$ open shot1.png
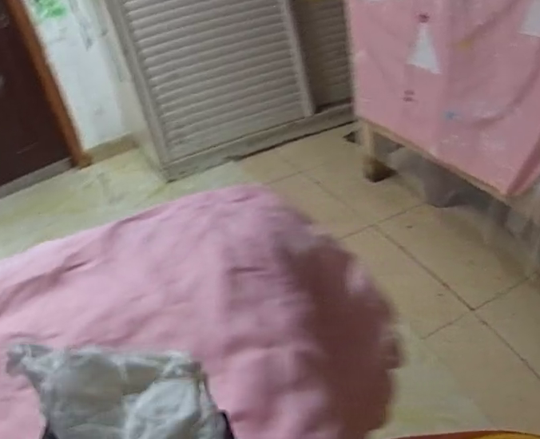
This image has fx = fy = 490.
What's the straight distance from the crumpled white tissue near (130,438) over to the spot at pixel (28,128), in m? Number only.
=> 2.65
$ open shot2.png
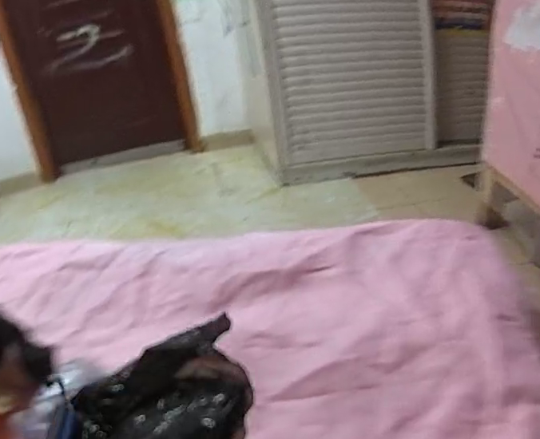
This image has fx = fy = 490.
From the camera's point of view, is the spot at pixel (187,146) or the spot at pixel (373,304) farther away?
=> spot at pixel (187,146)
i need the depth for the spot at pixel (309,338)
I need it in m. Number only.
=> 0.25
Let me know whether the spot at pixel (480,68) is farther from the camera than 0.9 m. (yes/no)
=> yes
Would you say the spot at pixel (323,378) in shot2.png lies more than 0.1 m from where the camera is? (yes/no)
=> yes
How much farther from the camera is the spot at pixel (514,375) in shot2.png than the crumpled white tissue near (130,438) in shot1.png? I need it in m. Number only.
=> 0.12
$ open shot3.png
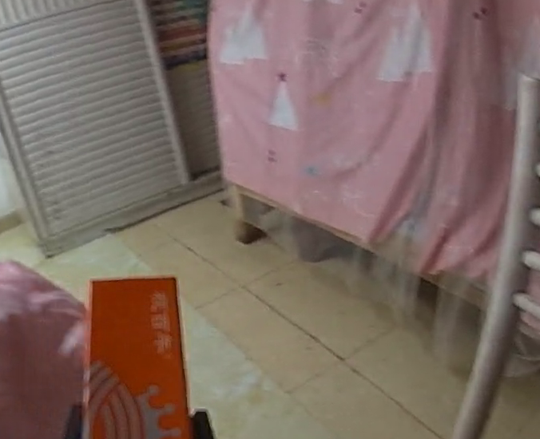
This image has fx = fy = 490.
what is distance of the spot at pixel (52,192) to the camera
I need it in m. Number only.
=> 1.98
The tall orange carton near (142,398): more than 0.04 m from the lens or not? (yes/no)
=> yes
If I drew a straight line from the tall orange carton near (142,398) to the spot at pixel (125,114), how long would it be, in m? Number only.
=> 2.14
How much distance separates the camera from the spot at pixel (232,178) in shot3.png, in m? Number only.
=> 1.79
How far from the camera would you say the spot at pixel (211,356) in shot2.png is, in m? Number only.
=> 0.11
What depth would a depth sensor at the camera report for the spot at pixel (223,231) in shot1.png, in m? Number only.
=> 0.30
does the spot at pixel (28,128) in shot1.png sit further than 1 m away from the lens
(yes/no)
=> yes
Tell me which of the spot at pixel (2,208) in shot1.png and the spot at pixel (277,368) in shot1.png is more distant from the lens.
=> spot at pixel (2,208) in shot1.png
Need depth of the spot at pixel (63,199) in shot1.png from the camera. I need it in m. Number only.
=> 2.23
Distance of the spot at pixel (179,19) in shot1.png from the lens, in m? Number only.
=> 1.89
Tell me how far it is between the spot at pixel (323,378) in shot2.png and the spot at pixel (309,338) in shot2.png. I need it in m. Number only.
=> 0.03
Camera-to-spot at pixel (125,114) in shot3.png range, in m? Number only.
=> 2.09
